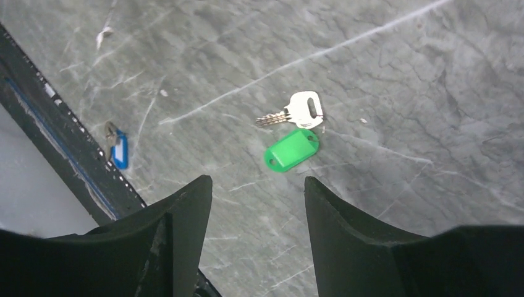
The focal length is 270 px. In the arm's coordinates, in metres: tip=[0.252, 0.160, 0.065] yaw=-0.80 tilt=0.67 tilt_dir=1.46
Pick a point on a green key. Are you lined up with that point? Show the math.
Green key: at (292, 149)
Where the gripper would land if it went straight down: (293, 148)
Offset right in the image ≈ -0.001 m
Offset up in the image ≈ -0.001 m
Image right, in the arm's axes = (cos(yaw), sin(yaw)) = (cos(-0.80), sin(-0.80)) = (0.697, -0.717)
Image up, in the arm's axes = (-sin(yaw), cos(yaw)) = (0.717, 0.697)
Move = offset right × image right + offset up × image up = -0.001 × (0.697, -0.717) + (-0.001) × (0.717, 0.697) = (-0.001, 0.000) m
Target = tip + move = (0.252, 0.160) + (-0.001, 0.000) = (0.251, 0.160) m
Distance to move = √((-0.001)² + 0.000²) = 0.001 m
Lined up (within 0.02 m)? 0.001 < 0.02, so yes
